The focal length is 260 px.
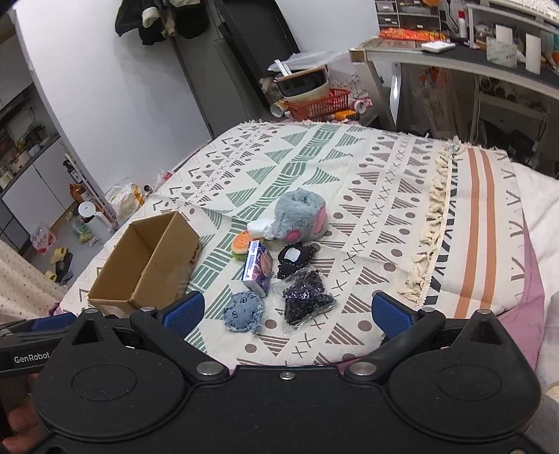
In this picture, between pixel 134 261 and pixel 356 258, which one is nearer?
pixel 356 258

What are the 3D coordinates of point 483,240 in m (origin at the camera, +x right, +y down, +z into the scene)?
(0.306, 0.016, 0.324)

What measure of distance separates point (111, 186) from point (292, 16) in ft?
4.468

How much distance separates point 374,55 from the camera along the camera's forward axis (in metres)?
0.500

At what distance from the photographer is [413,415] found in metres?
0.037

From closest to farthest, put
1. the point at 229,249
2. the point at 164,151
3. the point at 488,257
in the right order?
the point at 488,257, the point at 229,249, the point at 164,151

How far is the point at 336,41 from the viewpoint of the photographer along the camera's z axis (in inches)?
34.62

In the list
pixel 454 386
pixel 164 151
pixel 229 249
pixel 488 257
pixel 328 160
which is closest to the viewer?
pixel 454 386

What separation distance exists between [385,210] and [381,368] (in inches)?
16.54

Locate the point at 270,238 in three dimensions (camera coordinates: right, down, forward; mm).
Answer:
(-26, 13, 407)

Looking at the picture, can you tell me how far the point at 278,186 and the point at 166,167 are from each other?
53.52 inches

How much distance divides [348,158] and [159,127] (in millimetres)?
1451

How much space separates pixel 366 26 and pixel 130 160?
58.06 inches

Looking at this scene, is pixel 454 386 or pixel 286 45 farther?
pixel 286 45

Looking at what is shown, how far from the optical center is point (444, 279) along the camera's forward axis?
11.93 inches

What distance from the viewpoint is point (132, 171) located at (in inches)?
55.51

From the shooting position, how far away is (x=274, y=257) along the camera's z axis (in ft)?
1.393

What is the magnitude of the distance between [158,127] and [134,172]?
336 mm

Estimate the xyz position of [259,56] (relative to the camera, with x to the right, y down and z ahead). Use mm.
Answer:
(-101, -624, 783)

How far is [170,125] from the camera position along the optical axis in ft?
5.053

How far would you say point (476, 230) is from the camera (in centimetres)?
34.2

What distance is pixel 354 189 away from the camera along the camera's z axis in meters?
0.485

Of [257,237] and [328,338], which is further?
[257,237]
